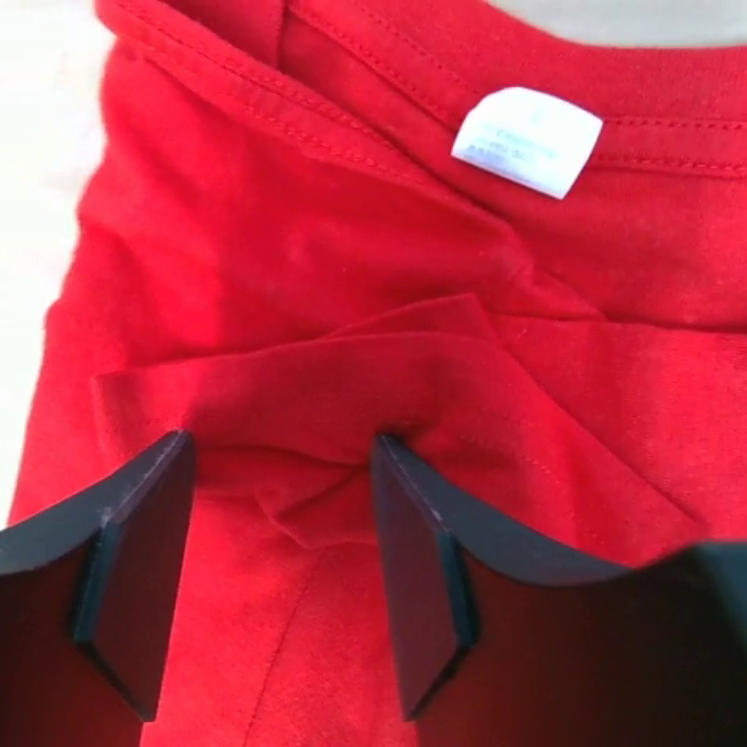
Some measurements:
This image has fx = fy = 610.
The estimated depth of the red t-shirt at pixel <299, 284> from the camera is 14.2 cm.
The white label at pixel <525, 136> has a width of 1.8 cm.
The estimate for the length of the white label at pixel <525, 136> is 2.6 cm.
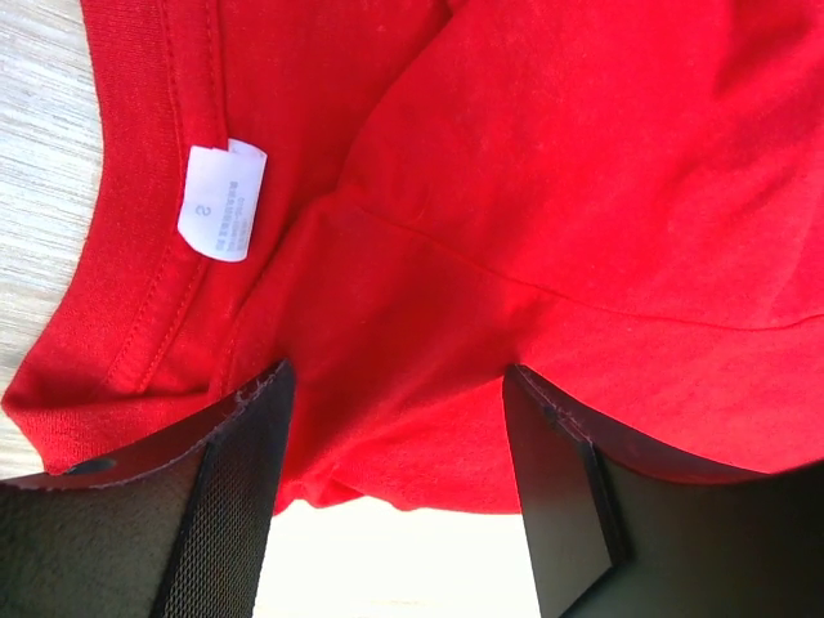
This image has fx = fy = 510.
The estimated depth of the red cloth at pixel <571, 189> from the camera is 13.4 cm.
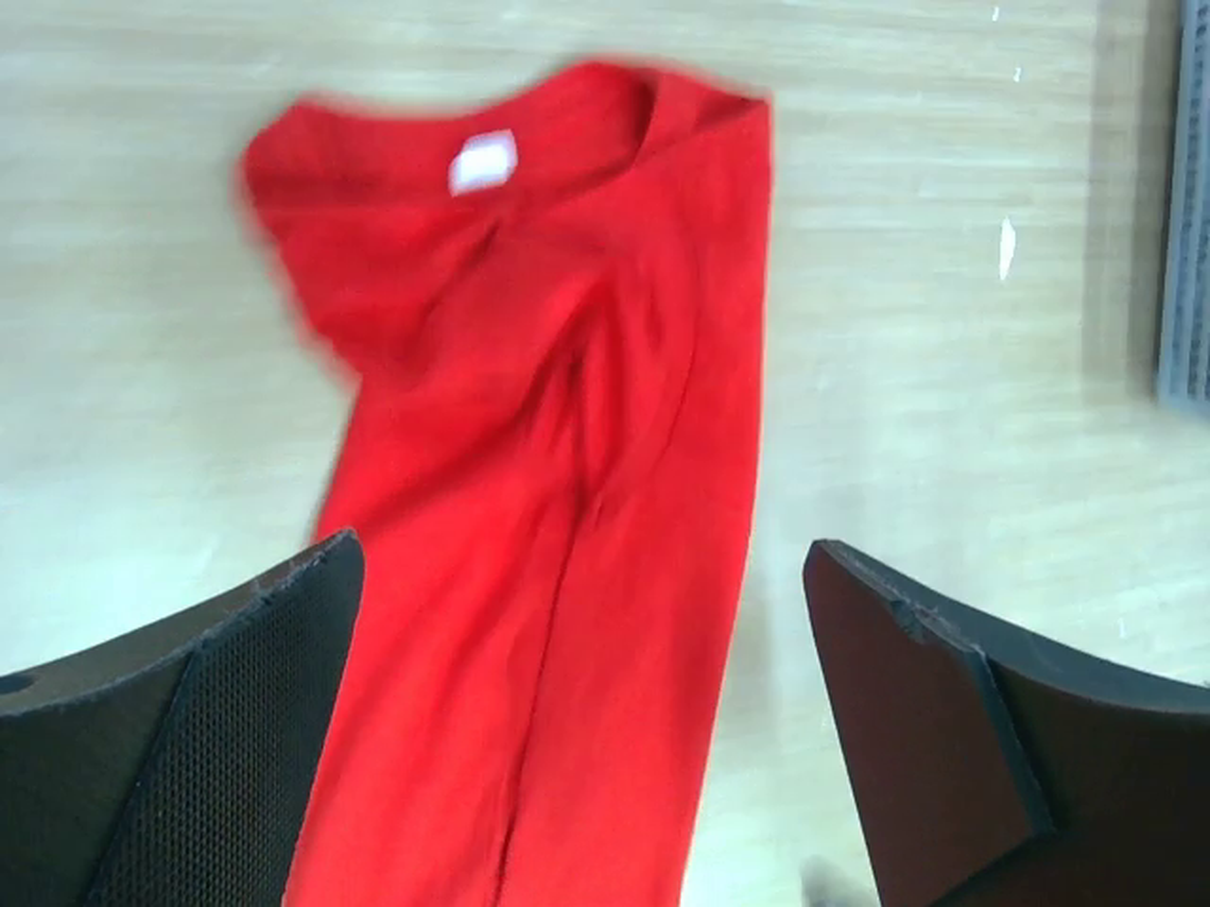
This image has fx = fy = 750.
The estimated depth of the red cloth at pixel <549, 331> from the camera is 37.9 cm.
